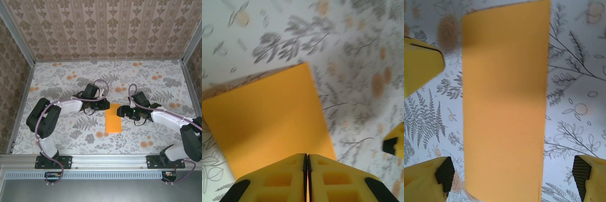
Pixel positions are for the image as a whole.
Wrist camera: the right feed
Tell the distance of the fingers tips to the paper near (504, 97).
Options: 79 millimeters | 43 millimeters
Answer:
79 millimeters
